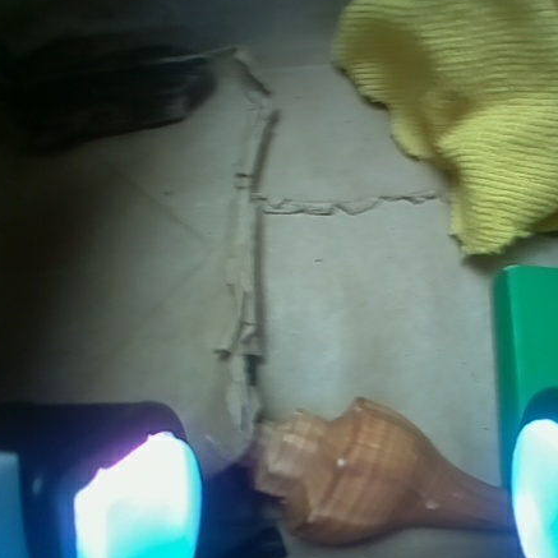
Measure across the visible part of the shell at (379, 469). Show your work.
Actual size ≈ 2.9 cm
Endpoints: (373, 402), (385, 534)
Size in the image = sqrt((385 - 373)^2 + (534 - 402)^2) = 133 px
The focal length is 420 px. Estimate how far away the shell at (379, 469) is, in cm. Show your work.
Distance = focal length * actual size / size in the image = 420 * 2.9 / 133 = 9.2 cm
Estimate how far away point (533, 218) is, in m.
0.12
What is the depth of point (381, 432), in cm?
9.5
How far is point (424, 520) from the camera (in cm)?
9.6
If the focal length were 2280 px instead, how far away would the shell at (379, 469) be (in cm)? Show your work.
Distance = focal length * actual size / size in the image = 2280 * 2.9 / 133 = 49.7 cm
